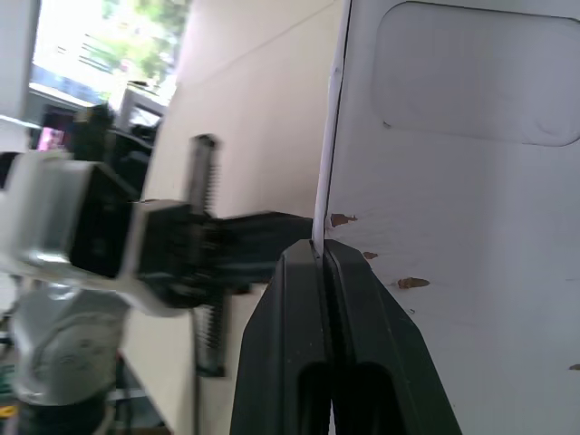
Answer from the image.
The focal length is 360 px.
Q: Which of the two, pixel (393, 53) or pixel (94, 415), is further from the camera?
A: pixel (94, 415)
Q: Judge whether pixel (459, 90) lies more than 22 cm away from the camera.
A: no
Q: Could you work out the distance between pixel (497, 175) and pixel (474, 119) (centimeters)? Roughly is fine.
A: ~2 cm
Q: Measure pixel (94, 415) to pixel (393, 53), straight line. Measure in centimeters. Roughly is fine.
A: ~29 cm
Q: How much distance lies between pixel (262, 44) and pixel (459, 90), point to point (centimeters)? Roughly is fine.
A: ~33 cm
Q: I need to know if pixel (61, 420) is closer than 40 cm to the camera.
A: yes
Q: Which is closer to the camera if you compare pixel (262, 44) and pixel (474, 119)?
A: pixel (474, 119)
Q: Give the depth of pixel (497, 175) relative to the camera. Measure in centimeters. Roughly is fine.
A: ~11 cm
